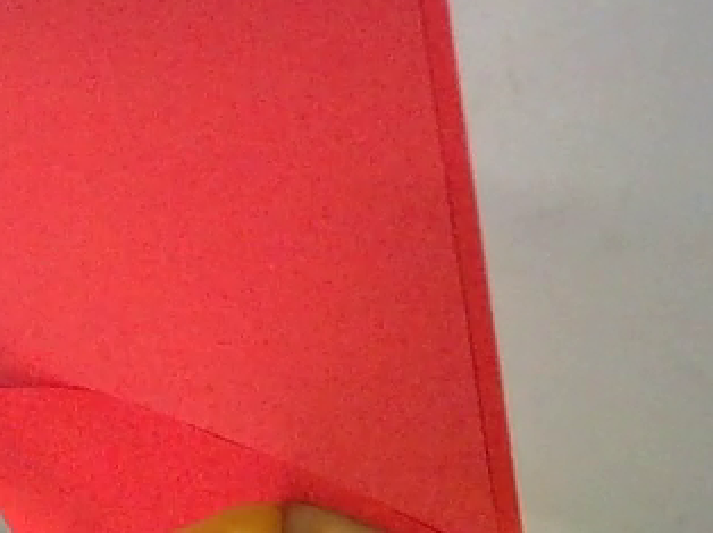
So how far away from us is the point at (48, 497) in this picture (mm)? Estimated at 134 millimeters.
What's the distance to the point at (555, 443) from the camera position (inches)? About 2.6 inches from the camera.
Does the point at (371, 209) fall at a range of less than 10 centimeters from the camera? yes
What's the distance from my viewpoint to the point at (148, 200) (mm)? It's 88 millimeters away.
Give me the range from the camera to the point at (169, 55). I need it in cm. Its depth is about 7.7 centimeters.
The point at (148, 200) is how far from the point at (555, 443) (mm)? approx 45 millimeters
